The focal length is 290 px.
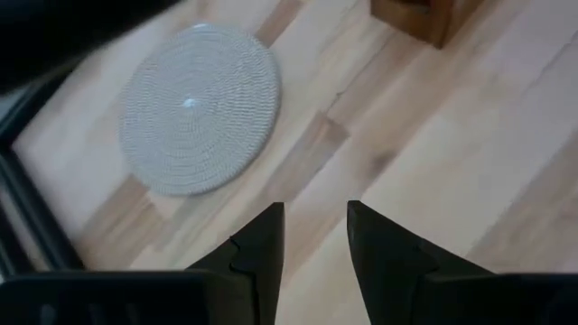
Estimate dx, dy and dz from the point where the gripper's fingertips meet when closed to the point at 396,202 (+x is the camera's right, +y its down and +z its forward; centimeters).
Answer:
(7.9, 1.2, 13.4)

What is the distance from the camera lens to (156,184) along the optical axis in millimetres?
311

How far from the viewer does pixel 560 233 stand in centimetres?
20.7

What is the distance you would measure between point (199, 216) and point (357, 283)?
164mm

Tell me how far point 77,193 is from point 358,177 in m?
0.332

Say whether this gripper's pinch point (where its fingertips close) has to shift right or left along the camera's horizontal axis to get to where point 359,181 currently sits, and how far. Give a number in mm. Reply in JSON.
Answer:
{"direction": "right", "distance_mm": 51}

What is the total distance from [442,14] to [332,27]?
0.104m

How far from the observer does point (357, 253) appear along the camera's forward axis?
93 mm

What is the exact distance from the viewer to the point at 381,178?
9.90 inches

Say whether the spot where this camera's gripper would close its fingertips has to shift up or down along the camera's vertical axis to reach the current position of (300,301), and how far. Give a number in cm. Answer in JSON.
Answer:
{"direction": "down", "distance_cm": 9.7}

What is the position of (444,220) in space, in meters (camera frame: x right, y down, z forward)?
(0.122, 0.044, 0.230)

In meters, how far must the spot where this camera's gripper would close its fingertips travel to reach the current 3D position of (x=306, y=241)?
0.157

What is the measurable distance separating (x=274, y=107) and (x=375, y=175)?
0.117 meters

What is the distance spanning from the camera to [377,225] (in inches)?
3.27

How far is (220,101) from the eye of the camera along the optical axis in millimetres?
308

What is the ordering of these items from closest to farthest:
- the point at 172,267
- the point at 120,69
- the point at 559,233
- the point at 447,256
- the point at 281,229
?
the point at 447,256, the point at 281,229, the point at 559,233, the point at 172,267, the point at 120,69

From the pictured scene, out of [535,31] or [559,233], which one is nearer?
[559,233]

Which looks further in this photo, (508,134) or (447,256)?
(508,134)

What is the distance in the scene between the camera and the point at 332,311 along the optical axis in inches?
9.46

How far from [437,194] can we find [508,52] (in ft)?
0.441

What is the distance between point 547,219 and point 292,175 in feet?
0.654

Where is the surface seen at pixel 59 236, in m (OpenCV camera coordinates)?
(-0.267, 0.082, 0.334)

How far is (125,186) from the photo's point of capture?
33.1 cm

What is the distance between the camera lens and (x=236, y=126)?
0.297 m

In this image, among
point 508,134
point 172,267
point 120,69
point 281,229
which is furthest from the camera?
point 120,69

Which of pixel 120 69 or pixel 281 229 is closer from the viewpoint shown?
pixel 281 229

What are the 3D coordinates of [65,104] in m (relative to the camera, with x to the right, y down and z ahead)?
(-0.303, -0.082, 0.390)
